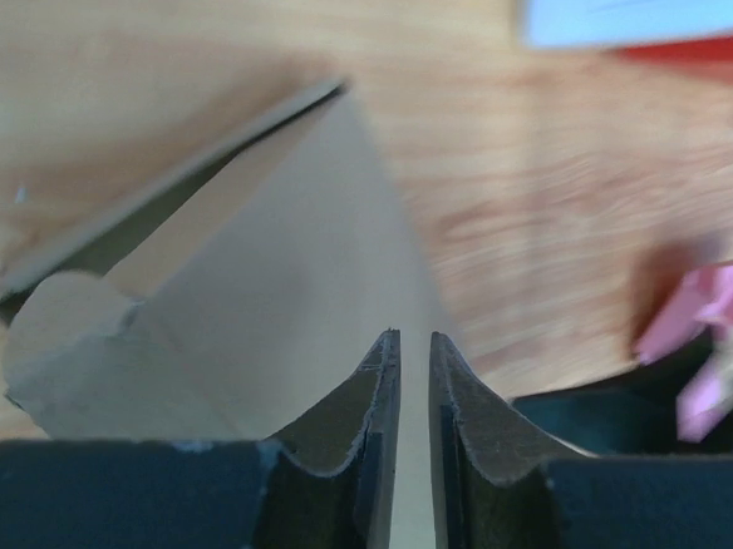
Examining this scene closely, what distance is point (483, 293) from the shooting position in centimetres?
33.2

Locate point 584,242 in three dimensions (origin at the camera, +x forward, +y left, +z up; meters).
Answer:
(0.383, -0.159, 0.023)

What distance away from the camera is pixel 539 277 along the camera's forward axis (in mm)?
361

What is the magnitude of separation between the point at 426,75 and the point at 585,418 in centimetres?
20.2

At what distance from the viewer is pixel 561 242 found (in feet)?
1.20

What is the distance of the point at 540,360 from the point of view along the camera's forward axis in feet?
1.25

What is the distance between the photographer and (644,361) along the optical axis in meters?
0.44

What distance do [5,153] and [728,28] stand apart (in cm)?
28.6

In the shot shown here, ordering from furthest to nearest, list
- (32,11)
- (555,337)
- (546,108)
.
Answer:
(555,337), (546,108), (32,11)

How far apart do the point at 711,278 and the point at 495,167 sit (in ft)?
0.75

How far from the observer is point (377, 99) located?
0.852 feet

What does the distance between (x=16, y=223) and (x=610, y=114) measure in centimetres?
35.1

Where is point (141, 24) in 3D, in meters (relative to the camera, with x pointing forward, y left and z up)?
(0.199, 0.079, 0.088)

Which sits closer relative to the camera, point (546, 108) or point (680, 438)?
point (680, 438)

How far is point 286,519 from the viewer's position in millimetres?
37

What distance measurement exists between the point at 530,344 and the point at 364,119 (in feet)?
0.67

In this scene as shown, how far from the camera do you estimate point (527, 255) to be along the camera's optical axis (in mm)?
349

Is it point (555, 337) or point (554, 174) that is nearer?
point (554, 174)

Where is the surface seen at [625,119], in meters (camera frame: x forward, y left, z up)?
(0.380, -0.190, 0.114)

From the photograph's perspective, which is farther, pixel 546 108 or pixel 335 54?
pixel 546 108

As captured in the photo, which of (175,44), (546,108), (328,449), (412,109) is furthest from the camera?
(546,108)

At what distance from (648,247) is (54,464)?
0.48 meters

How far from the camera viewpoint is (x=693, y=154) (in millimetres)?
450
